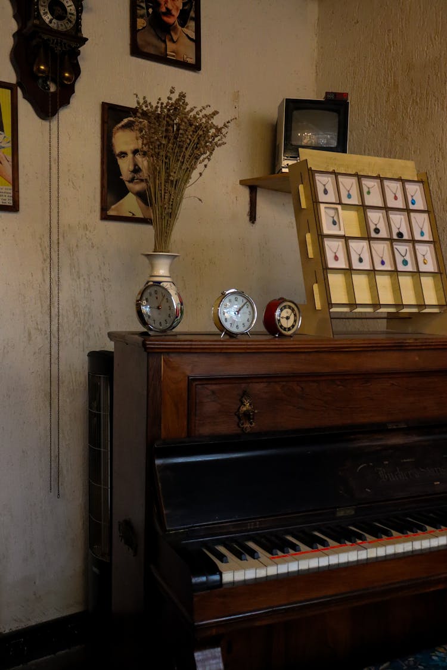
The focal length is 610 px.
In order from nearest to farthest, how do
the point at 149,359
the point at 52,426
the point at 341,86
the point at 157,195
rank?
the point at 149,359, the point at 157,195, the point at 52,426, the point at 341,86

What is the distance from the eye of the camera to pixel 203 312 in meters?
3.06

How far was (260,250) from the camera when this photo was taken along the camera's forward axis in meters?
3.25

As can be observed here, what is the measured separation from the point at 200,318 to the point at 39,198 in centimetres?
95

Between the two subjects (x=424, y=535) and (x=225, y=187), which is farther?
(x=225, y=187)

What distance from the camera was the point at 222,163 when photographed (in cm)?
310

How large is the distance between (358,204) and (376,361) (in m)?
0.63

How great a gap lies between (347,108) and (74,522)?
2324 millimetres

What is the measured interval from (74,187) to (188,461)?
1457 mm

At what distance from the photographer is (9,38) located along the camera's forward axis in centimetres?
247

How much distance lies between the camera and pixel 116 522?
2.14 m

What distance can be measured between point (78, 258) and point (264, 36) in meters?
1.59

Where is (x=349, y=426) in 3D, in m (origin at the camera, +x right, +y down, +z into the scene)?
(0.42, 0.30, 2.01)

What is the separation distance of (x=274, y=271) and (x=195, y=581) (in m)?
2.09

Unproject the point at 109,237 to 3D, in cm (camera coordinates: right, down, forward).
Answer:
(-52, -44, 278)

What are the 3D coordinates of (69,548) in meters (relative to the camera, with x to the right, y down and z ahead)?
(-0.68, 0.94, 2.70)

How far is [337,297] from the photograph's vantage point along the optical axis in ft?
7.20

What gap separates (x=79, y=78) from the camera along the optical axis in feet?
8.73

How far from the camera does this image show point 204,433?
6.04 ft

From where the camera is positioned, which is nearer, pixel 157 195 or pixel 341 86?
pixel 157 195

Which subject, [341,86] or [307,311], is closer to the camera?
[307,311]

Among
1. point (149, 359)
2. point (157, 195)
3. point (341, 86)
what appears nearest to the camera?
point (149, 359)

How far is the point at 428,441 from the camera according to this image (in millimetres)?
2098
